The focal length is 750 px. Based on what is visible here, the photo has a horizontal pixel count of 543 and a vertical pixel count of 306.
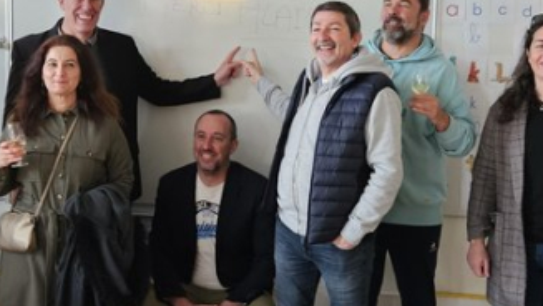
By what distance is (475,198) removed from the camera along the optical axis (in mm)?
2725

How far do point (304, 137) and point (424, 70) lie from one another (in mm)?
680

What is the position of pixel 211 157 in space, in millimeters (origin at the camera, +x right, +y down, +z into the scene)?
(-245, 14, 3019)

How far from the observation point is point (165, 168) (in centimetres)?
344

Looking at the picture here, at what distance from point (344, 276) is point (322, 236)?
0.17 m

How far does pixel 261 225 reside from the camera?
3.01 meters

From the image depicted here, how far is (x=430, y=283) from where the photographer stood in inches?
122

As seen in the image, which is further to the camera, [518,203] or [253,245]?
[253,245]

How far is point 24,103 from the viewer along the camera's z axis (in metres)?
2.63

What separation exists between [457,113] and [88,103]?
1.42 metres

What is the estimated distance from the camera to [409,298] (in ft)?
10.2

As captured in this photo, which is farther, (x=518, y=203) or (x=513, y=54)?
(x=513, y=54)

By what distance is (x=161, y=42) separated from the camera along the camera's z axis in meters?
3.38

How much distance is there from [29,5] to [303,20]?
1260mm

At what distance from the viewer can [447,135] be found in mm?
2903

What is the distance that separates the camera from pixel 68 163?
2637mm

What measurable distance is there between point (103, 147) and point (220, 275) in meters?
0.74

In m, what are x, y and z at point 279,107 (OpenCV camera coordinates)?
(0.03, -0.20, 3.26)

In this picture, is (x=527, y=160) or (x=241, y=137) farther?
(x=241, y=137)

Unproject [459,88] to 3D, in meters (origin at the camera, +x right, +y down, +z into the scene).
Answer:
(0.76, -0.26, 3.08)

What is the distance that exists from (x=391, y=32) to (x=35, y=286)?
166cm
